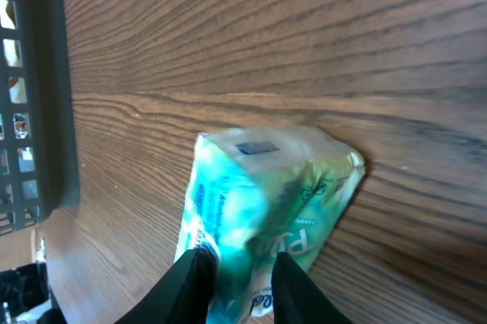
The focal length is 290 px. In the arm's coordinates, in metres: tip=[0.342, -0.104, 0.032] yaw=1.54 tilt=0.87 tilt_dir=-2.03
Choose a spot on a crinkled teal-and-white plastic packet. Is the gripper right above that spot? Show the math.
Crinkled teal-and-white plastic packet: at (275, 178)
Spot straight below the gripper: (234, 266)
Offset right in the image ≈ 0.018 m
Offset up in the image ≈ 0.032 m
Image right, in the arm's axes = (cos(yaw), sin(yaw)) = (cos(1.54), sin(1.54)) = (0.031, 1.000)
Image up, in the arm's axes = (-sin(yaw), cos(yaw)) = (-1.000, 0.031)
Move = offset right · image right + offset up · image up = 0.018 · (0.031, 1.000) + 0.032 · (-1.000, 0.031) = (-0.031, 0.019) m
Goal = tip + move = (0.342, -0.104) + (-0.031, 0.019) = (0.311, -0.085) m
Distance to move = √((-0.031)² + 0.019²) = 0.036 m
Lined up (within 0.02 m)? 0.036 ≥ 0.02, so no
